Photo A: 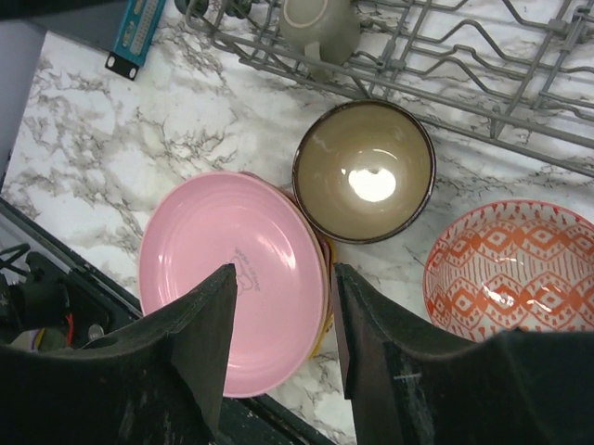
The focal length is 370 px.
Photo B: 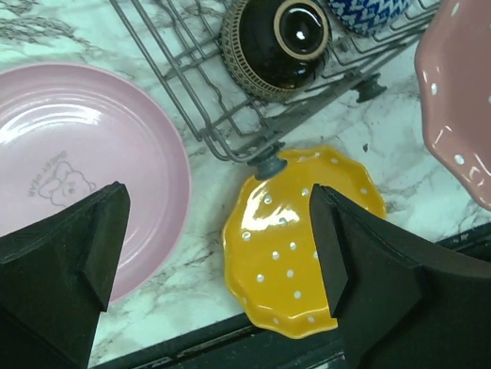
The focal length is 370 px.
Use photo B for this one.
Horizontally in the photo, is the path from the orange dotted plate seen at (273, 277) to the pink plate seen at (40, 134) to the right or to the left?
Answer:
left
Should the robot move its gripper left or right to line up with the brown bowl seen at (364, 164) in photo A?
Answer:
right
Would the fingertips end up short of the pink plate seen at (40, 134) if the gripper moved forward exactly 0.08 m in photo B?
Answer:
yes
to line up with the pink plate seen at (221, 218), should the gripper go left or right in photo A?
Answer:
left
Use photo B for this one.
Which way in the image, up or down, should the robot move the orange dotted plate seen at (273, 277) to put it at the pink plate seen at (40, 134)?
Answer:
up
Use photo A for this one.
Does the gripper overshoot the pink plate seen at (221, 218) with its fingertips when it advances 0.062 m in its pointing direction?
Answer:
no
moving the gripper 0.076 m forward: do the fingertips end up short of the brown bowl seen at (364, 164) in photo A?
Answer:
yes
